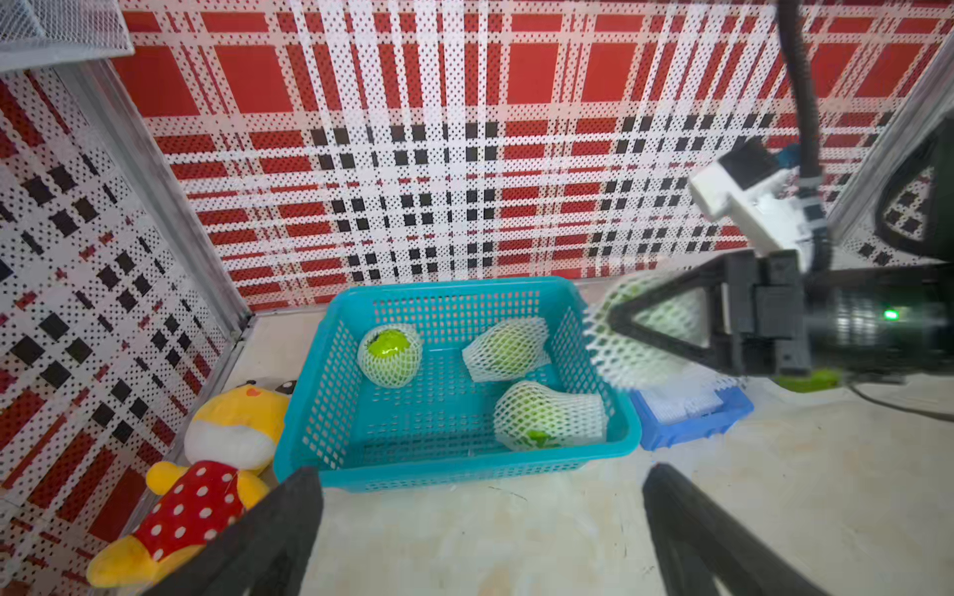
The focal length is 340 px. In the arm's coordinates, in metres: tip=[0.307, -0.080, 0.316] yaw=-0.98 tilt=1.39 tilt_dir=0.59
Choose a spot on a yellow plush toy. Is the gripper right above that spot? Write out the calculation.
Yellow plush toy: at (205, 465)
Spot straight below the gripper: below the picture
Offset right in the picture ≈ -0.281 m
Offset up in the picture ≈ 0.127 m
Picture right, in the arm's axes = (cos(yaw), sin(yaw)) = (cos(-0.98), sin(-0.98)) = (0.557, -0.830)
Picture up, in the arm's axes = (-sin(yaw), cos(yaw)) = (0.830, 0.557)
Move = offset right · picture right + offset up · picture up = -0.281 · (0.557, -0.830) + 0.127 · (0.830, 0.557) = (-0.051, 0.304) m
Goal = tip + move = (0.307, -0.080) + (-0.051, 0.304) = (0.256, 0.224) m
Distance to move = √((-0.051)² + 0.304²) = 0.308 m
Lined up (within 0.02 m)? 0.308 ≥ 0.02, so no
